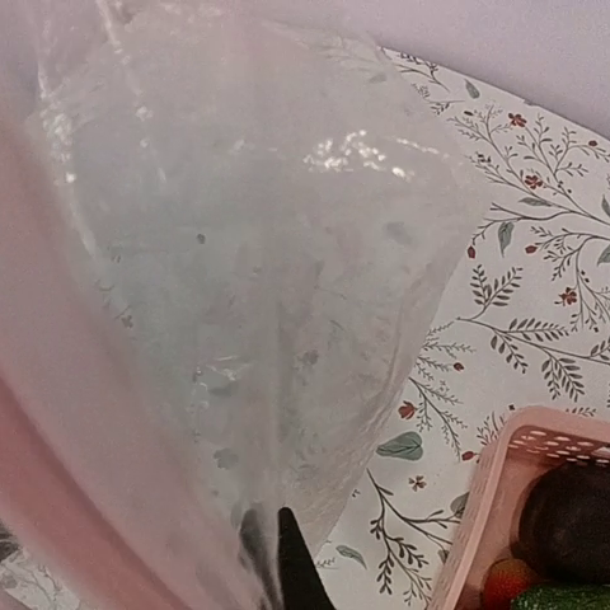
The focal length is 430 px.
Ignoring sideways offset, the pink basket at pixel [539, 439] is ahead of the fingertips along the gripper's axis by 8.1 centimetres.
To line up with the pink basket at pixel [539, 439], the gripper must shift right.
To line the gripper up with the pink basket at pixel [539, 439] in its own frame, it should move 14.8 centimetres right and 6.2 centimetres down.
